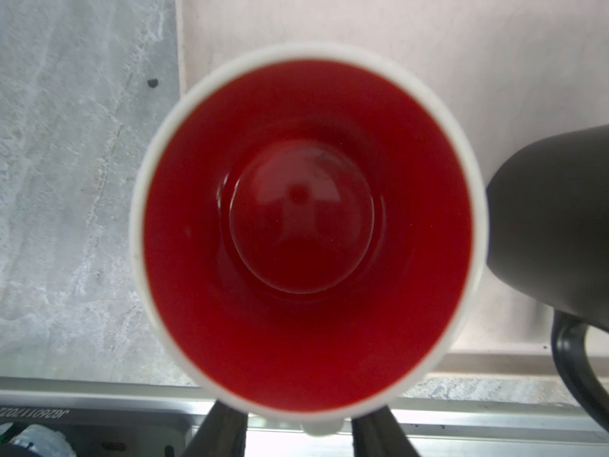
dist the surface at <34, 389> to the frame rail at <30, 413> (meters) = 0.013
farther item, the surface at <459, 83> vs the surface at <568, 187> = surface at <459, 83>
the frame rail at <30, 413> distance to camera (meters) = 0.151
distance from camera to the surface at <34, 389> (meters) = 0.156
